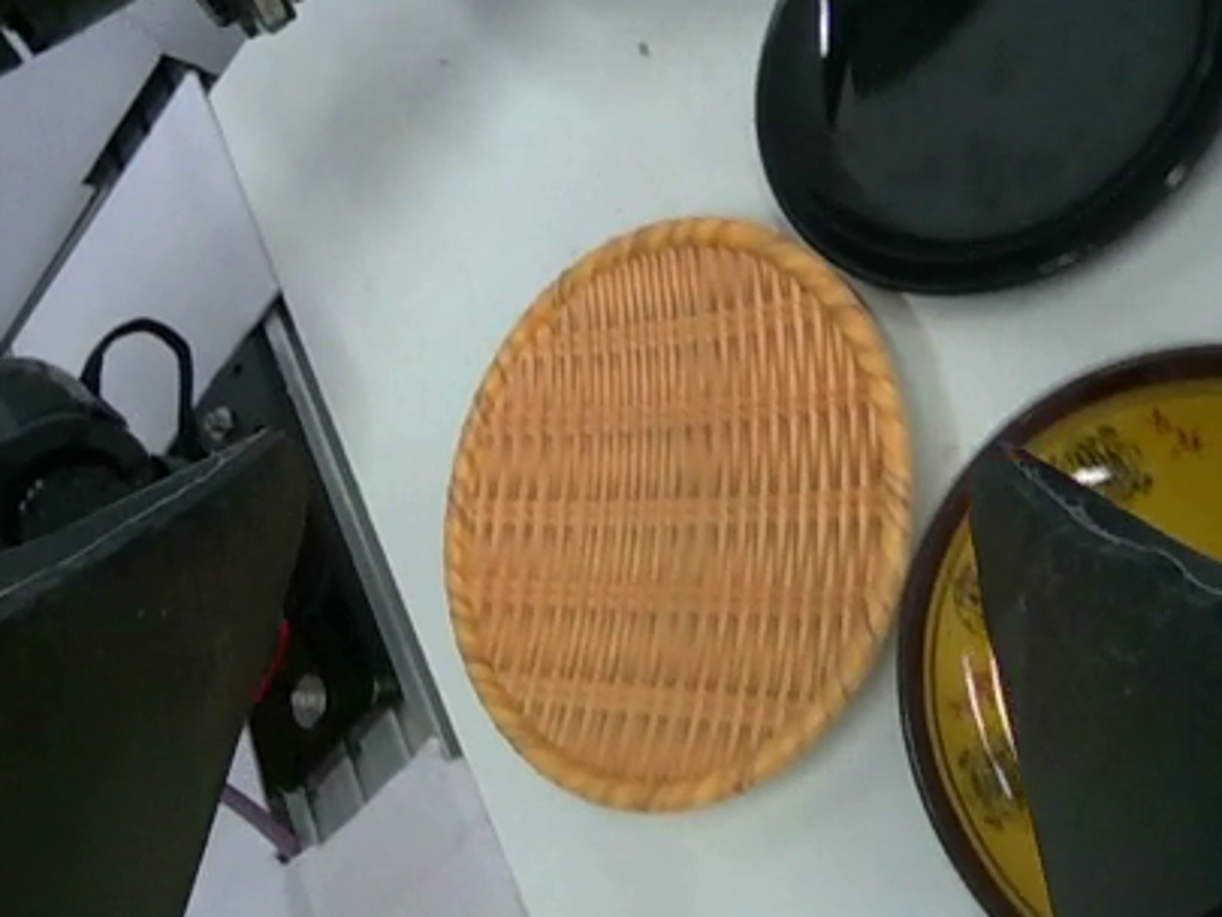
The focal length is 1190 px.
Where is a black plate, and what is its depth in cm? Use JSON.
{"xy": [1006, 52], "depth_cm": 33.6}
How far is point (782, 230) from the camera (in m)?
0.38
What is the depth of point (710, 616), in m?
0.35
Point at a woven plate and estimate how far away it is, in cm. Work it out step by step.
Location: (677, 505)
Edge pixels: (678, 224), (678, 806)
Size in pixels = 806 - 224 = 582 px
Actual size ≈ 17.3 cm
Depth = focal length × actual size / size in pixels = 1190 × 17.3 / 582 = 35.4 cm
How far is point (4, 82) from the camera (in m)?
0.64
